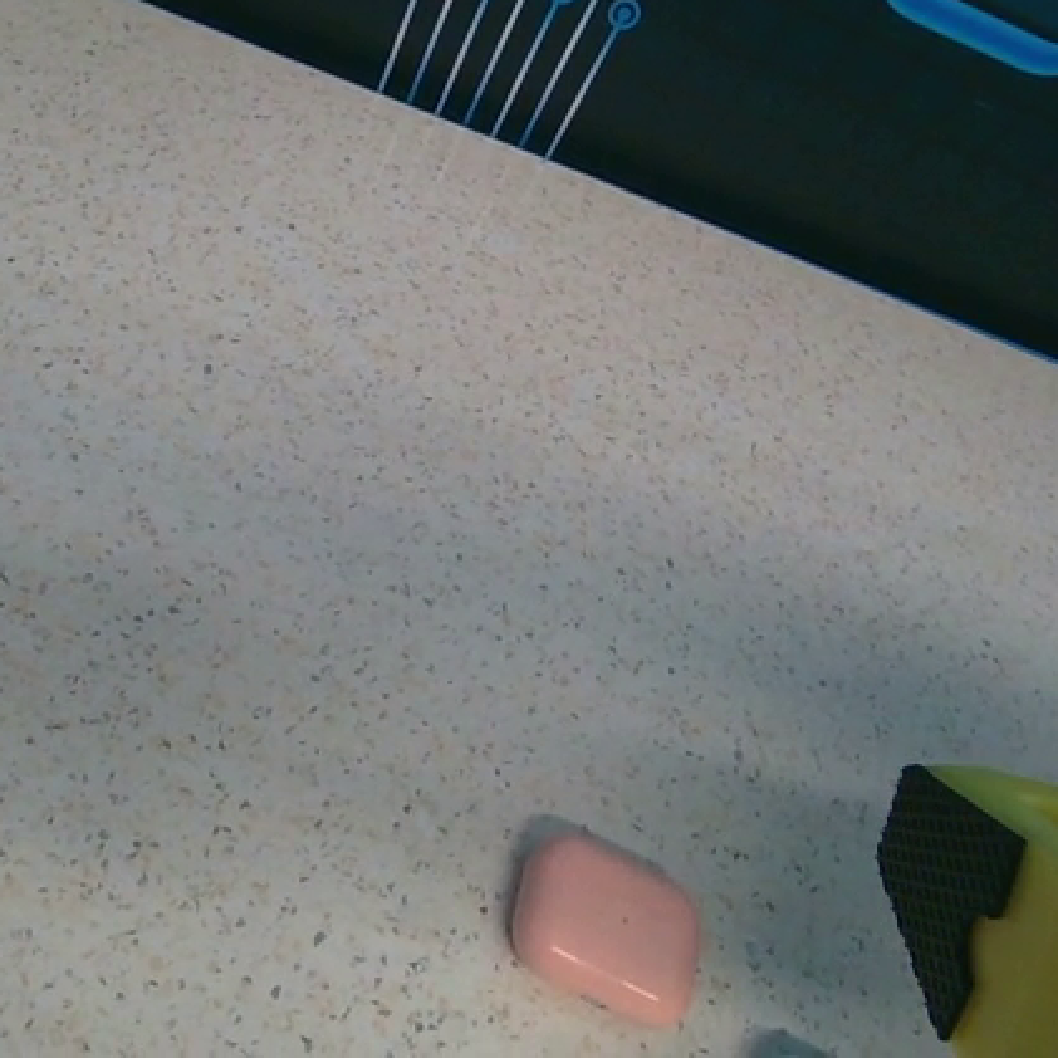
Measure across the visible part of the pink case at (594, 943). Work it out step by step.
Real size ≈ 4.6 cm
Opposite edges: (572, 994), (633, 856)
Size in the image = √((633 - 572)² + (994 - 856)²) = 151 px
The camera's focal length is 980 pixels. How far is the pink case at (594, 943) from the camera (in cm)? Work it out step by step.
Depth = focal length · real size / size in the image = 980 · 4.6 / 151 = 29.9 cm
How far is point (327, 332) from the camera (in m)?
0.44
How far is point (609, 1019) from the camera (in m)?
0.30
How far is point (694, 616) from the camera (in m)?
0.41
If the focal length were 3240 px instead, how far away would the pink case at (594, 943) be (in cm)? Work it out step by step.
Depth = focal length · real size / size in the image = 3240 · 4.6 / 151 = 98.7 cm
